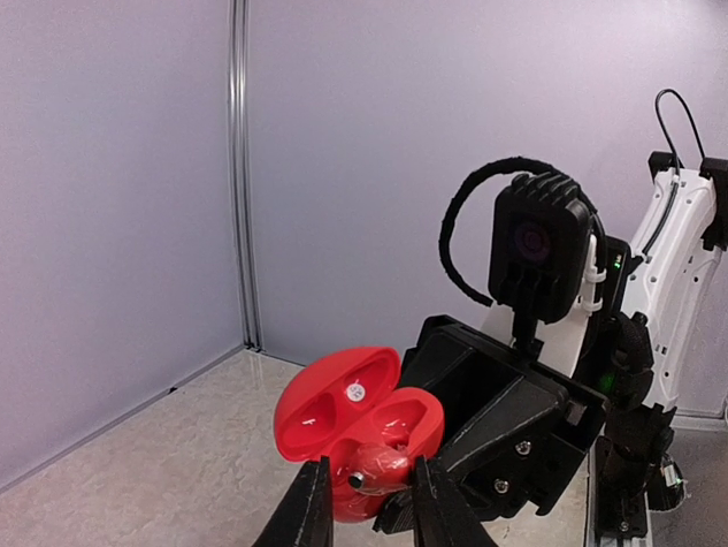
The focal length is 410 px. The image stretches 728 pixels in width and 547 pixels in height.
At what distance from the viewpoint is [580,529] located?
14.68 inches

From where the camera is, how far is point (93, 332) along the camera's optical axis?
0.56 metres

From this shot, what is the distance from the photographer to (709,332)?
0.50 m

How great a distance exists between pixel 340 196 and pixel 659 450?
656mm

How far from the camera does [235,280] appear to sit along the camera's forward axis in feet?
2.88

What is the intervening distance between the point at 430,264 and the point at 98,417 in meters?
0.65

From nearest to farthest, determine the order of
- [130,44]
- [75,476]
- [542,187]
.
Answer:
[542,187] < [75,476] < [130,44]

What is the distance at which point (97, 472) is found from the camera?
1.485 ft

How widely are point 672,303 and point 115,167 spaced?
0.80 metres

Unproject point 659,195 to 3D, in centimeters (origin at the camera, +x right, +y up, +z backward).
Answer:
(27.3, 7.2, -30.2)

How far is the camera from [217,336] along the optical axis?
0.84 metres

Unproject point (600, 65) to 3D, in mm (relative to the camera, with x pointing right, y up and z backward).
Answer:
(364, 320, -495)

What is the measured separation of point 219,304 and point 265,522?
20.51 inches

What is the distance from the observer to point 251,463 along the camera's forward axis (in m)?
0.52

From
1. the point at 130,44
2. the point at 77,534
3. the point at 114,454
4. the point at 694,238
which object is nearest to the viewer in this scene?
the point at 694,238

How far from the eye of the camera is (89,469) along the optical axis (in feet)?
1.50

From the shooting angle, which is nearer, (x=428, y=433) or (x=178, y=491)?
(x=428, y=433)

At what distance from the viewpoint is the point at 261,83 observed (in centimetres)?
76.3

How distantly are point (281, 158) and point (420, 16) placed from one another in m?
0.39

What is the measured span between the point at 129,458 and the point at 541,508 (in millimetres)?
577

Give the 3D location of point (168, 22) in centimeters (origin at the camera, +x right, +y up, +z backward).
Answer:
(-36.0, 46.1, -58.9)

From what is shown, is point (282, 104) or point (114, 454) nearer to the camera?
point (114, 454)

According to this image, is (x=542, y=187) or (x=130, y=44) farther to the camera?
(x=130, y=44)
